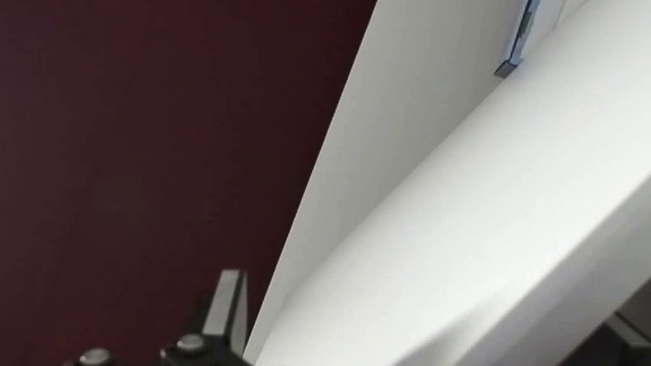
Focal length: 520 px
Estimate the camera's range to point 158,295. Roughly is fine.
It's 146 centimeters away.
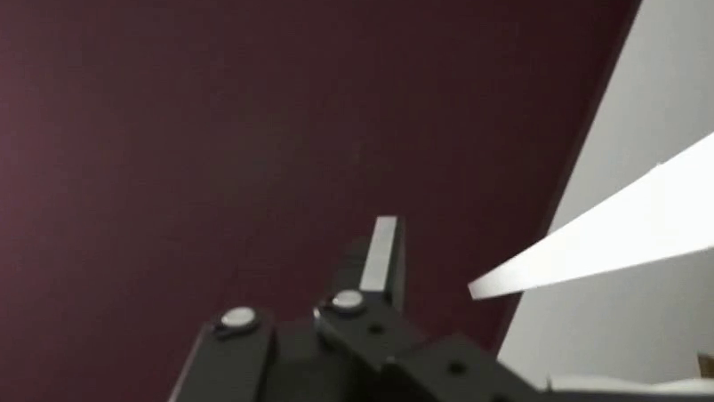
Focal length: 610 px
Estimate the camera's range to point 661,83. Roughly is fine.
It's 123 centimeters away.
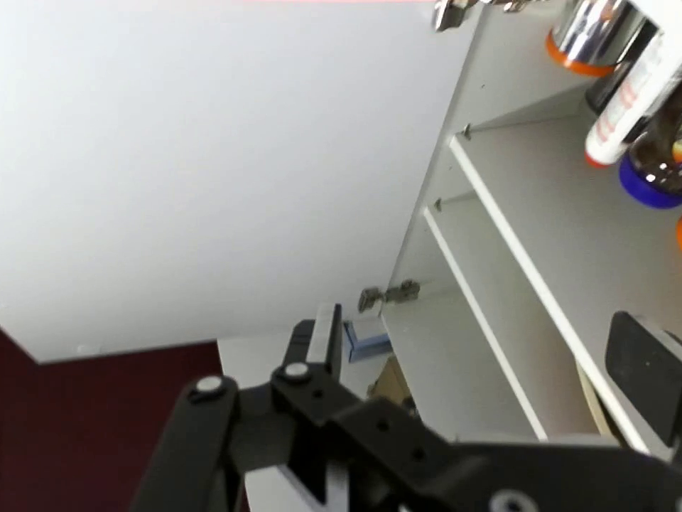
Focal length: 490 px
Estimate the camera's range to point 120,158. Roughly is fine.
It's 60 centimeters away.
